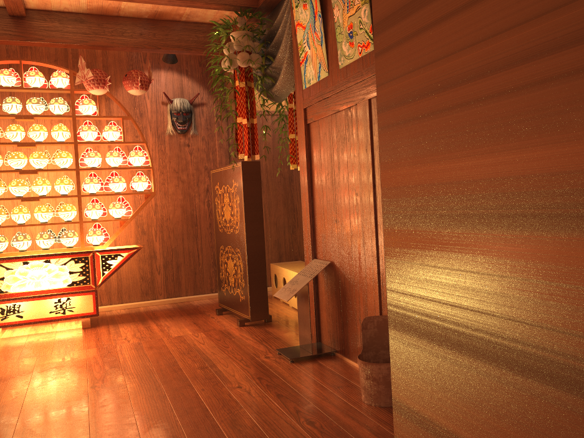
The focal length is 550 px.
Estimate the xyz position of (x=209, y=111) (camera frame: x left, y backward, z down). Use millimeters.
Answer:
(847, -5703, -1106)

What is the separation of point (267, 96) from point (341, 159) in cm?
144

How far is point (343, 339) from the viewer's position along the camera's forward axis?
3.17 meters

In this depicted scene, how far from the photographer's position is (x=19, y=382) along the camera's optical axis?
3157 millimetres

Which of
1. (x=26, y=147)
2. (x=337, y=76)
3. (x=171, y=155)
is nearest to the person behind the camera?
(x=337, y=76)

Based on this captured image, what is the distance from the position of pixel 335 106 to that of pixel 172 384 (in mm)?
1735

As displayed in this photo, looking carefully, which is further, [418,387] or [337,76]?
[337,76]

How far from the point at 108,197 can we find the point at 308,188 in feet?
8.72

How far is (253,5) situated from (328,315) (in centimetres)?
240

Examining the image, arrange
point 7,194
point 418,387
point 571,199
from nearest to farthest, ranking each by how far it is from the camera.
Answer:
point 571,199
point 418,387
point 7,194

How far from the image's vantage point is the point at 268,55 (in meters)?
4.08

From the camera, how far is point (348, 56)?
283cm

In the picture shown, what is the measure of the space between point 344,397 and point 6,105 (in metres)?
3.62

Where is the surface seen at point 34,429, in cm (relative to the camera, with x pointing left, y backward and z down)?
(111, -244, 91)

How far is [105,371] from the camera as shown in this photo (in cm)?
327

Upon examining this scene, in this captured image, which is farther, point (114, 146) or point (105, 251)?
point (114, 146)

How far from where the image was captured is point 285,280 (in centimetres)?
502

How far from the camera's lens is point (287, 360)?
3.23 metres

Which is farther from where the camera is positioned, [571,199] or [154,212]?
[154,212]

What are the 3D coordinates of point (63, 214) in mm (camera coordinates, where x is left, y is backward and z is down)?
(1878, -4651, -41)

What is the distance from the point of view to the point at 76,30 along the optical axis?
4505 mm

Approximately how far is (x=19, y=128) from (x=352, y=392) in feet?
11.5

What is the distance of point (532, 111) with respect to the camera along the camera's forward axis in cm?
25
